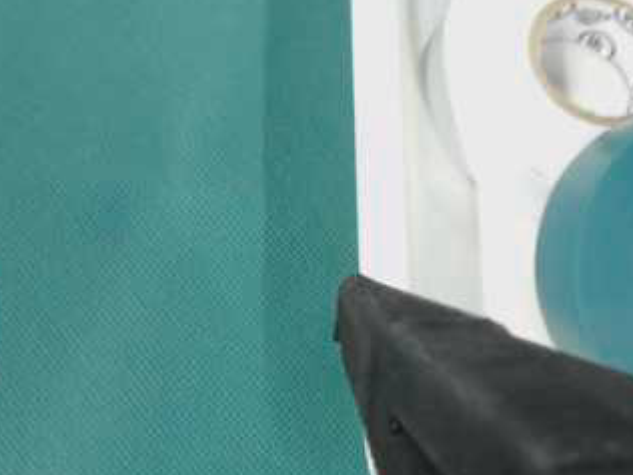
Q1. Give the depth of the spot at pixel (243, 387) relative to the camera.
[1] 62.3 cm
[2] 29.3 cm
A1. [2] 29.3 cm

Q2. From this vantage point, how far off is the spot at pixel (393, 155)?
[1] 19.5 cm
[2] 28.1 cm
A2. [2] 28.1 cm

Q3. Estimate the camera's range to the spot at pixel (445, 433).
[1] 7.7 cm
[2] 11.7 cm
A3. [2] 11.7 cm

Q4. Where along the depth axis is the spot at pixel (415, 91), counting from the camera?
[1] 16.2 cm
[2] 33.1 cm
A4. [2] 33.1 cm

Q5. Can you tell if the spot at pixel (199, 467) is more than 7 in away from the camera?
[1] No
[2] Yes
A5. [2] Yes

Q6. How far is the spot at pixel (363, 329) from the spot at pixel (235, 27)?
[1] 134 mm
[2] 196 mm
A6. [2] 196 mm

